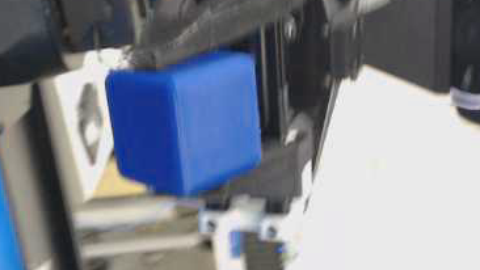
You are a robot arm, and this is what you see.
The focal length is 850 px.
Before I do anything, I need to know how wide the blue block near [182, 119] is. Roughly 5.1 centimetres.
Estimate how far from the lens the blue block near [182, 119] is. Roughly 27.3 centimetres.
